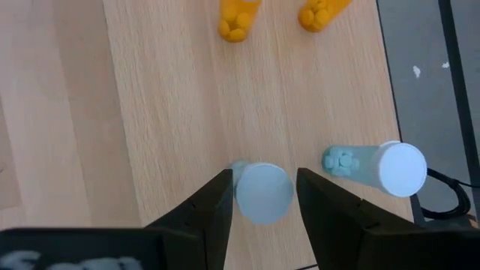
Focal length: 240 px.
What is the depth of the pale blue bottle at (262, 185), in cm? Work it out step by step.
Actual span: about 2.7 cm
Opposite edges: (259, 162), (268, 223)
Span in pixels = sqrt((268 - 259)^2 + (223 - 162)^2) = 62 px
Depth = focal length * actual span / span in pixels = 240 * 2.7 / 62 = 10.5 cm
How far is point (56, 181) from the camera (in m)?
0.19
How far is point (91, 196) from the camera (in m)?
0.20
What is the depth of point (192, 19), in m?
0.17
